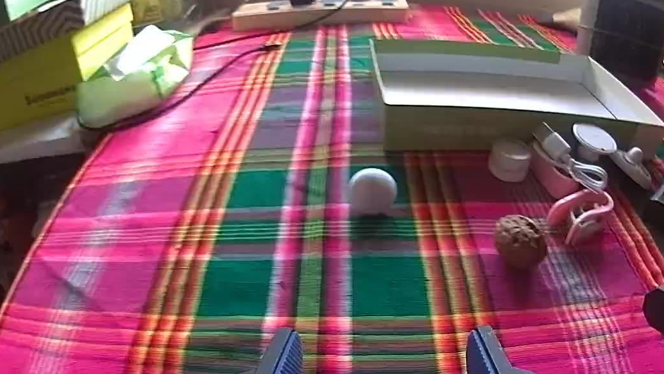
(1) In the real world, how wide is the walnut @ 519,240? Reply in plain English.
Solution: The width across the walnut @ 519,240 works out to 1.0 in.
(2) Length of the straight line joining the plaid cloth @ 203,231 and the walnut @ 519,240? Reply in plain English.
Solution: The 3D distance between the plaid cloth @ 203,231 and the walnut @ 519,240 comes to 6.8 in.
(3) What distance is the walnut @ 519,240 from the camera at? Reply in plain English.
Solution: The z-distance from the camera to the walnut @ 519,240 is 7.2 in.
